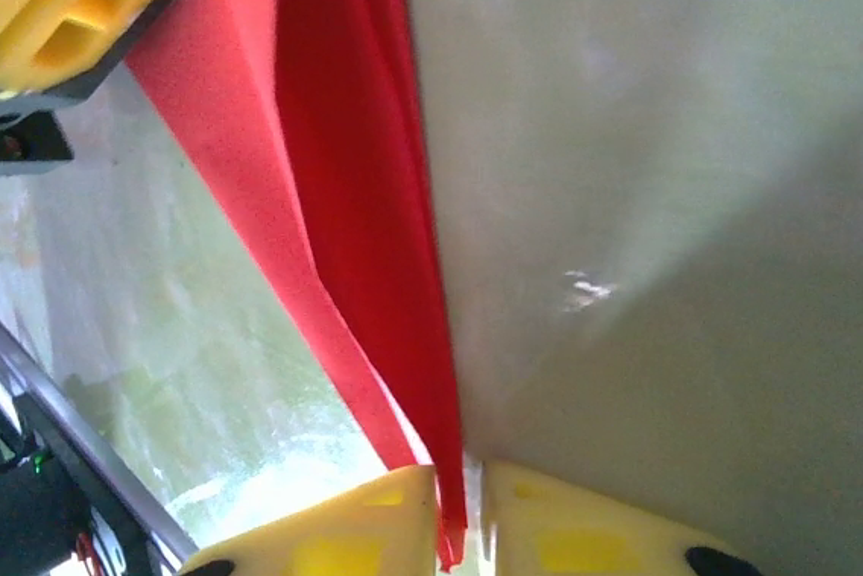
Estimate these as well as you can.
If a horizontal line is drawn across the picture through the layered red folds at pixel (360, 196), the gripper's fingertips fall below it.
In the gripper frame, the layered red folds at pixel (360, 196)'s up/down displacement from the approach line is 43 millimetres up.
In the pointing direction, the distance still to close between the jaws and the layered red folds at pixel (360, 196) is 15 millimetres.
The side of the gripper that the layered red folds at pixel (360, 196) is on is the left.
